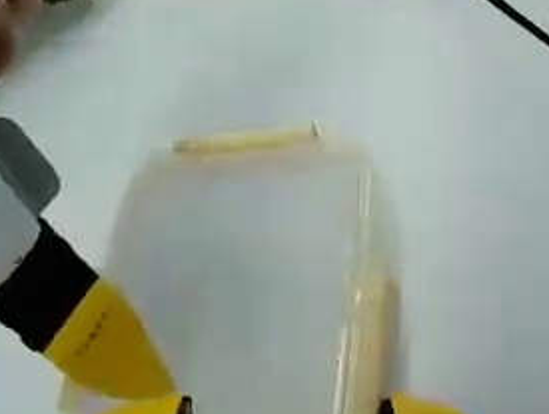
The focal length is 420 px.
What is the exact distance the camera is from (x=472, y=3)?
0.892ft

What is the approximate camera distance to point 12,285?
7.9cm

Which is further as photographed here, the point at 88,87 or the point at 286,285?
the point at 88,87

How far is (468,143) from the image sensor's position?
0.22 m

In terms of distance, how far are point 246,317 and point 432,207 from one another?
113 millimetres

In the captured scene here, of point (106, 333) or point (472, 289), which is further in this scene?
point (472, 289)

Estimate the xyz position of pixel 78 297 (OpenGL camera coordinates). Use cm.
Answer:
(-4.5, -2.0, -8.8)

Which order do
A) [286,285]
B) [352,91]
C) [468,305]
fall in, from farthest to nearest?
1. [352,91]
2. [286,285]
3. [468,305]

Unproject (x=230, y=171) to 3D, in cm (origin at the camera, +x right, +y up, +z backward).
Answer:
(-2.8, 2.3, -26.6)

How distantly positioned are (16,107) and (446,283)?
49.5cm

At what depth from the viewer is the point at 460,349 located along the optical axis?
0.17 meters

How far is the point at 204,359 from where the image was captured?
21.2 cm

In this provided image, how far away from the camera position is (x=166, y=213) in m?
0.27

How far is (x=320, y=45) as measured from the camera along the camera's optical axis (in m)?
0.30

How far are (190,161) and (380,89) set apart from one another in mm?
134

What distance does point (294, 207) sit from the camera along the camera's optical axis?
23.8cm

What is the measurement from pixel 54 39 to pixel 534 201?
22.85 inches

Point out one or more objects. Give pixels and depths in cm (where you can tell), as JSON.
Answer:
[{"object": "clear plastic food container", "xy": [250, 321]}, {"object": "white table", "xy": [470, 179], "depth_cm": 20.9}]
